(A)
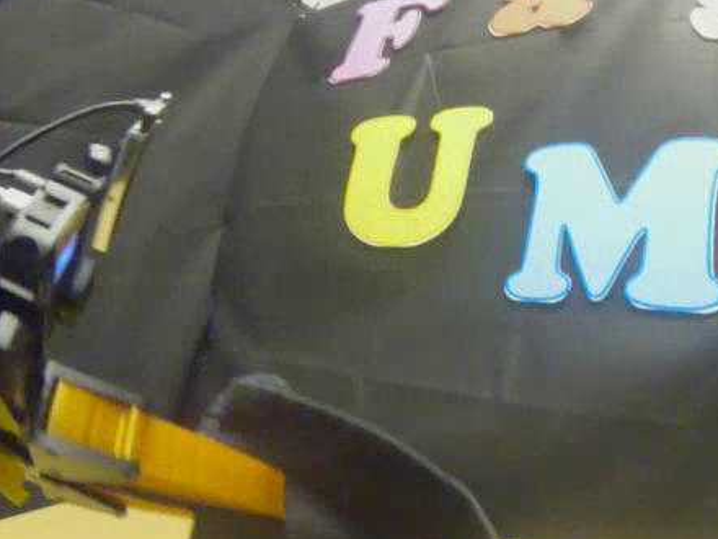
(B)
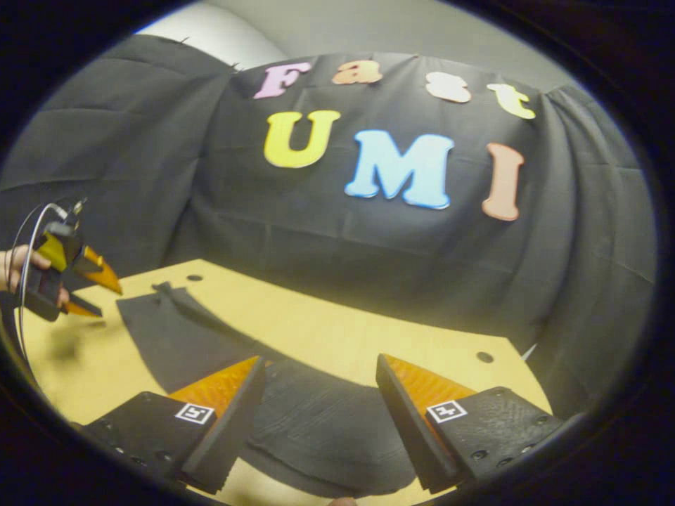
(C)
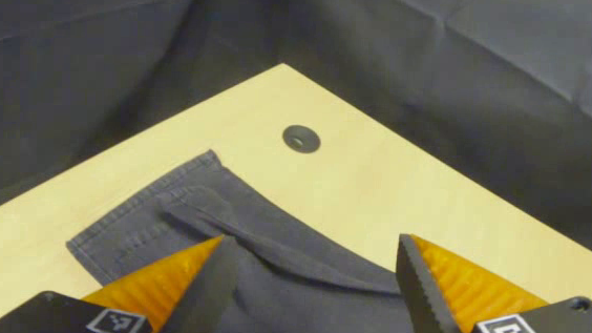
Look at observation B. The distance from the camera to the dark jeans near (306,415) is 219 mm.
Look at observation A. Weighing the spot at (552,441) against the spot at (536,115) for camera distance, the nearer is the spot at (552,441).
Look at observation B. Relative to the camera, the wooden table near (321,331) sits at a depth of 473 mm.
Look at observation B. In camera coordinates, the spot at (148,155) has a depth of 765 mm.
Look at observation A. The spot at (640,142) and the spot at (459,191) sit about 327 mm from each other.
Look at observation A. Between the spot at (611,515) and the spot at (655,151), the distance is 640 mm.
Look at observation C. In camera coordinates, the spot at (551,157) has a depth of 578 mm.
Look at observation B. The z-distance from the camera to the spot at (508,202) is 590 mm.
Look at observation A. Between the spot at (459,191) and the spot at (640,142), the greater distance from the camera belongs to the spot at (459,191).
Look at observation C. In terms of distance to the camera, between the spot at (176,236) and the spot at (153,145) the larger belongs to the spot at (153,145).
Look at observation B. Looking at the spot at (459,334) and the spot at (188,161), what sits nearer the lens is the spot at (459,334).
